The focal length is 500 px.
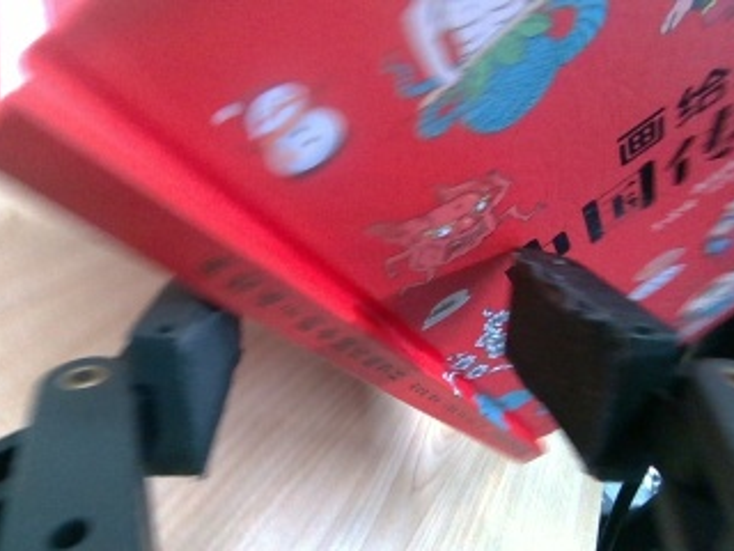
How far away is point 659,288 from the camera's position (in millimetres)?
182

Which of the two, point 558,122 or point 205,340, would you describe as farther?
point 558,122

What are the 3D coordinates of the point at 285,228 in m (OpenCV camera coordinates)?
(-0.018, -0.010, 0.110)

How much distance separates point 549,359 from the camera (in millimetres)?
98

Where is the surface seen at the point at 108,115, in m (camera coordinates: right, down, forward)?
(-0.034, -0.021, 0.063)

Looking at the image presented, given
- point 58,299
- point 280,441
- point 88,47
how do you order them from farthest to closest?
1. point 280,441
2. point 58,299
3. point 88,47

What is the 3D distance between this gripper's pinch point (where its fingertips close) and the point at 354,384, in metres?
0.168

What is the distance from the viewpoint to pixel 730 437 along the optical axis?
0.212 feet

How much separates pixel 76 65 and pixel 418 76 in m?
0.052

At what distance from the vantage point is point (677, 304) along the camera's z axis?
0.632 ft

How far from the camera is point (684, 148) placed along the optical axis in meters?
0.139

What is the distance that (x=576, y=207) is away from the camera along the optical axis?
0.137 meters

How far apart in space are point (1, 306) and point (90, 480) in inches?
6.65

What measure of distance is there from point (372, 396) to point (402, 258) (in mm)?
165

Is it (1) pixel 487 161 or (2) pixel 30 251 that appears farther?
(2) pixel 30 251

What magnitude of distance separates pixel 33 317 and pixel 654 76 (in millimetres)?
215

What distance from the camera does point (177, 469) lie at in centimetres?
7.5

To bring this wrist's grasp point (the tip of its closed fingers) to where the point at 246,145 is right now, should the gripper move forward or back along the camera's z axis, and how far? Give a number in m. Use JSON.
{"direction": "back", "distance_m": 0.020}

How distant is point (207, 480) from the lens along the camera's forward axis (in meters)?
0.195

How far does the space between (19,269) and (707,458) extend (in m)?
0.223

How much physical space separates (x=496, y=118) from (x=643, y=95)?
0.173 feet

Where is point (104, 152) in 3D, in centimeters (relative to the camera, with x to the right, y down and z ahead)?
(-3.2, -1.5, 5.8)

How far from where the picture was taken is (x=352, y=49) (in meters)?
0.073

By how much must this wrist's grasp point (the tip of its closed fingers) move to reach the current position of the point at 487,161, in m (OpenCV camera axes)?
(0.027, -0.034, 0.003)

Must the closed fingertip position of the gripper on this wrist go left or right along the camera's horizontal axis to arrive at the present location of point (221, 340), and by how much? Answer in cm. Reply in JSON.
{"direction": "left", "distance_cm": 2.5}

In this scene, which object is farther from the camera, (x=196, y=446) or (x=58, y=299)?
(x=58, y=299)

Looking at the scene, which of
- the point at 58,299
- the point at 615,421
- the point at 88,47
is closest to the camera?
the point at 88,47
